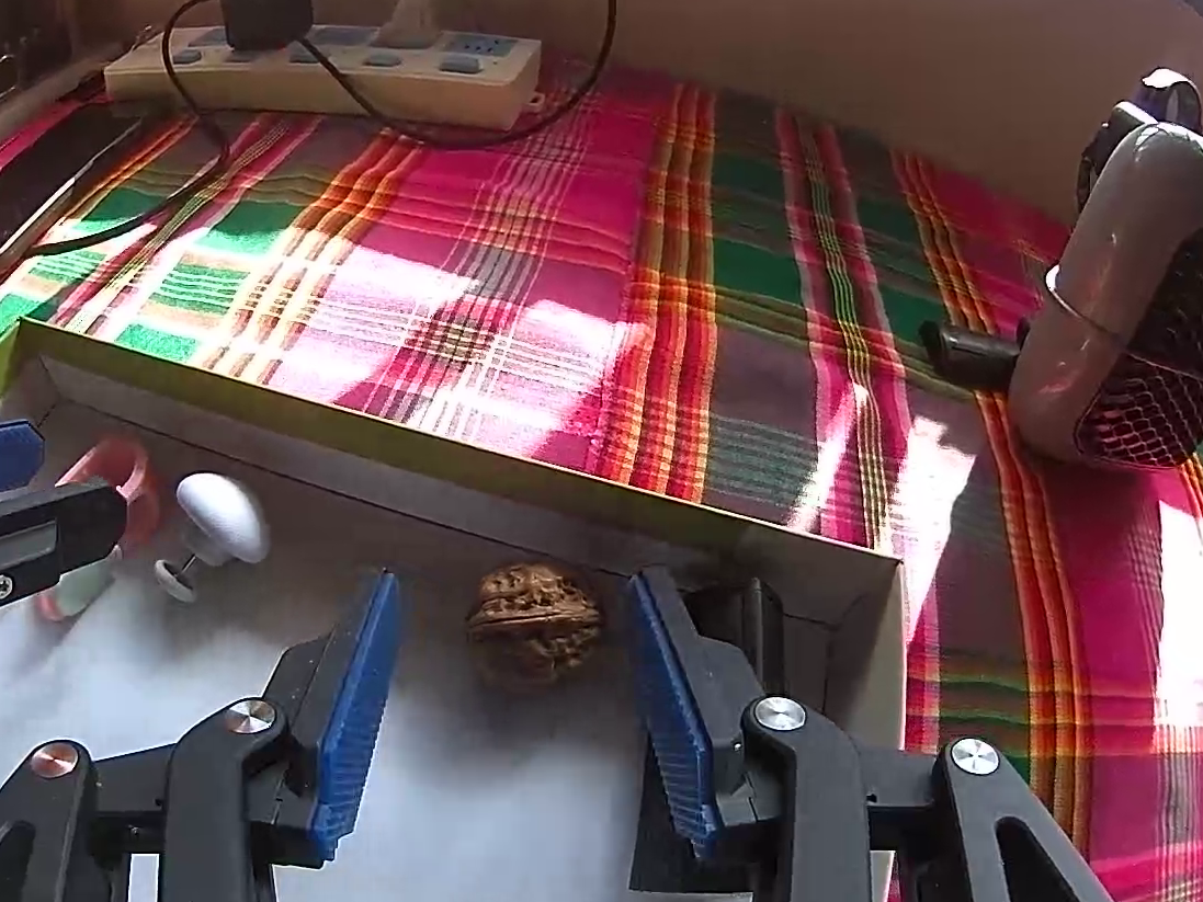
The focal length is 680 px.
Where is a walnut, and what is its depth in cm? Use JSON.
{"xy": [532, 624], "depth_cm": 12.8}
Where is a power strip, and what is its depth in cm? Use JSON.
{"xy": [477, 80], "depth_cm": 29.0}
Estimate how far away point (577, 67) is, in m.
0.365
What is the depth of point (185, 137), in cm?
30.2
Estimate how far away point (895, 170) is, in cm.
32.8
